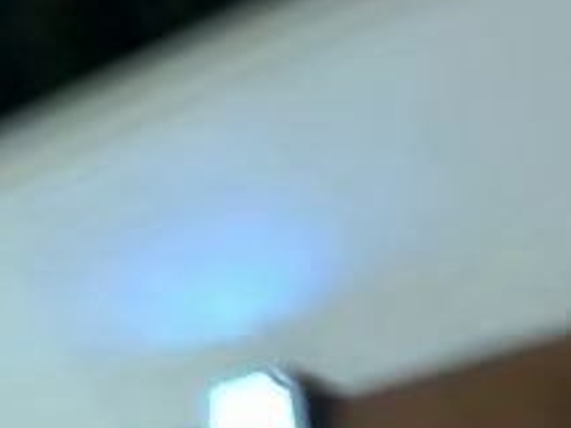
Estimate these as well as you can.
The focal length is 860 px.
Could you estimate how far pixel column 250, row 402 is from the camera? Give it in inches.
31.9
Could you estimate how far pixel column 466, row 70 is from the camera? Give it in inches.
26.1
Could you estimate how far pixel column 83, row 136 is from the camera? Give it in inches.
27.9
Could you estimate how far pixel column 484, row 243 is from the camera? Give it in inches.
29.2
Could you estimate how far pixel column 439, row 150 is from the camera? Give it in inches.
27.5
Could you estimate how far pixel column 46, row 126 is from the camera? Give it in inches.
28.2
